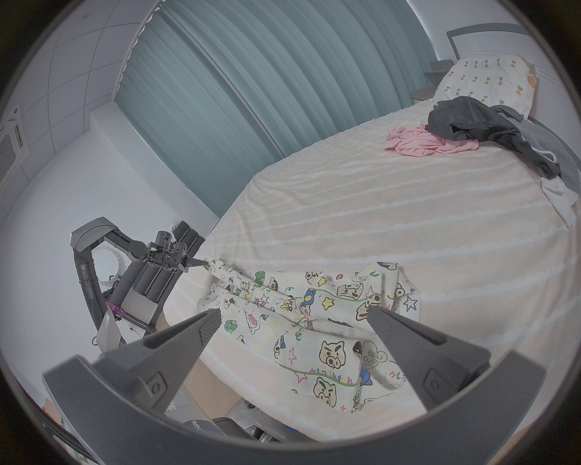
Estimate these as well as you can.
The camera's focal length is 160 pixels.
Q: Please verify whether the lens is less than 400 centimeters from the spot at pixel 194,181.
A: yep
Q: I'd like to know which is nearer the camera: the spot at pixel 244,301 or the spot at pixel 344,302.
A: the spot at pixel 344,302
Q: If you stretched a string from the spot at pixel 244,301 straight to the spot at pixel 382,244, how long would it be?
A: roughly 35.1 centimeters
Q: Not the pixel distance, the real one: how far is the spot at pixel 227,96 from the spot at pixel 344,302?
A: roughly 184.8 centimeters
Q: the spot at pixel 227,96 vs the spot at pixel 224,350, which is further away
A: the spot at pixel 227,96
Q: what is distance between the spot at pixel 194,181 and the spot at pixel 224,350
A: roughly 244.1 centimeters
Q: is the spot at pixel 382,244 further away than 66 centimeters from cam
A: nope
